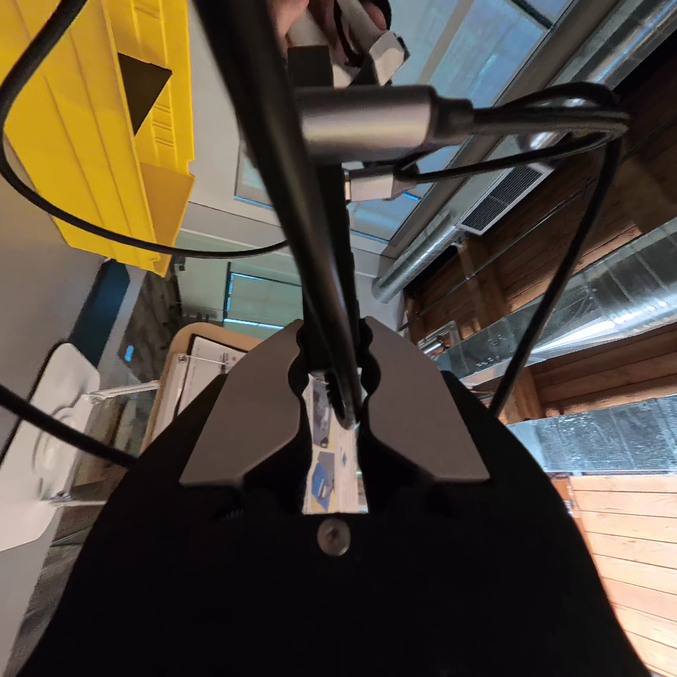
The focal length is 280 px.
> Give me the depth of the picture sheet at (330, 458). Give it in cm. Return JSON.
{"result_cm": 54.4}
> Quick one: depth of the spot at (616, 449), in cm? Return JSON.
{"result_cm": 145.5}
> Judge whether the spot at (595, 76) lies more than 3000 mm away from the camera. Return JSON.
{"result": false}
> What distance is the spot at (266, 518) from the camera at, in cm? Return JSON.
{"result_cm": 5.3}
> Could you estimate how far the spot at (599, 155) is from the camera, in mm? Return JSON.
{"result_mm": 2039}
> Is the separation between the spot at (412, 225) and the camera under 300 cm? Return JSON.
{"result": false}
